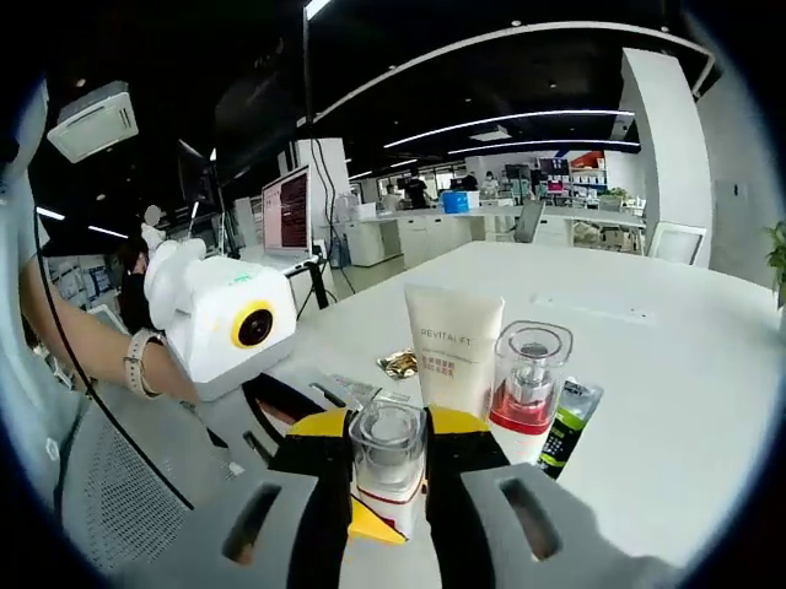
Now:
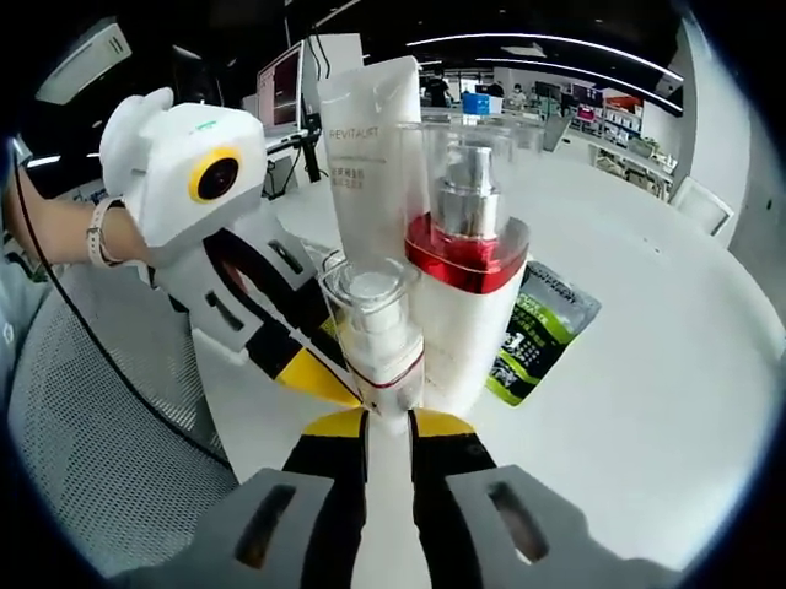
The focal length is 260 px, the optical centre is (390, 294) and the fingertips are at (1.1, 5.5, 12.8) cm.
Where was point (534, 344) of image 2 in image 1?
[556, 437]
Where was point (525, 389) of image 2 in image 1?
[555, 472]
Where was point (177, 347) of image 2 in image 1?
[218, 477]
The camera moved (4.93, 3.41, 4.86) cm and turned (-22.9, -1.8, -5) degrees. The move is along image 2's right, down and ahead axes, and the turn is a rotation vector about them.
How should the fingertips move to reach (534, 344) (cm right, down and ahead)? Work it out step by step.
In image 1: (556, 437)
Lens distortion: too large to triangulate
Depth ≈ 18.6 cm
Right of the camera ≈ 11.8 cm
Down from the camera ≈ 4.1 cm
Offset = (right, down, depth) - fingertips = (11.8, 4.1, 18.6) - (1.1, 5.5, 12.8) = (10.7, -1.4, 5.8) cm
Would the fingertips close on that exact spot? no
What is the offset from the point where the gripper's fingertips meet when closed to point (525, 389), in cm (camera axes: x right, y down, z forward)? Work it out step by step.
In image 1: (555, 472)
Lens distortion: too large to triangulate
Depth ≈ 16.1 cm
Right of the camera ≈ 9.8 cm
Down from the camera ≈ 6.9 cm
Offset = (right, down, depth) - fingertips = (9.8, 6.9, 16.1) - (1.1, 5.5, 12.8) = (8.7, 1.4, 3.3) cm
Would the fingertips close on that exact spot? no
